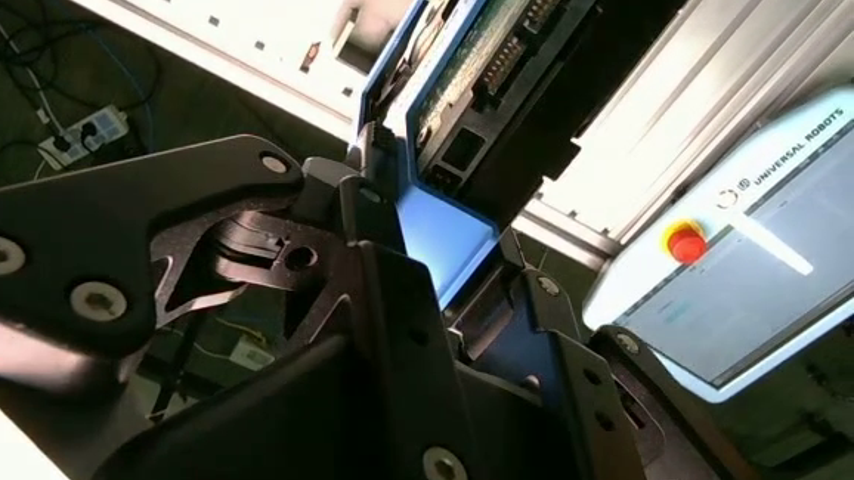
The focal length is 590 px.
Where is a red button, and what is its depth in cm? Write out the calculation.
Location: (684, 244)
Edge pixels: (679, 229), (695, 262)
Size in the image = √((695 - 679)² + (262 - 229)²) = 37 px
Actual size ≈ 3.2 cm
Distance from the camera = focal length · actual size / size in the image = 590 · 3.2 / 37 = 51.0 cm
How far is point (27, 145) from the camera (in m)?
1.400
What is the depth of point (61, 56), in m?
1.298
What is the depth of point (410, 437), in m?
0.068
